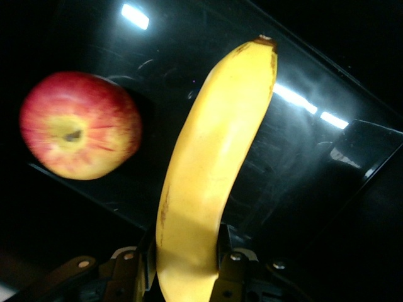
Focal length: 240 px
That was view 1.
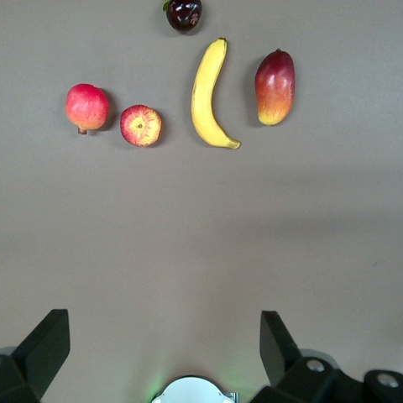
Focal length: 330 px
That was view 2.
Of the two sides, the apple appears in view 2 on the left.
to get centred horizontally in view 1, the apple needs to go right.
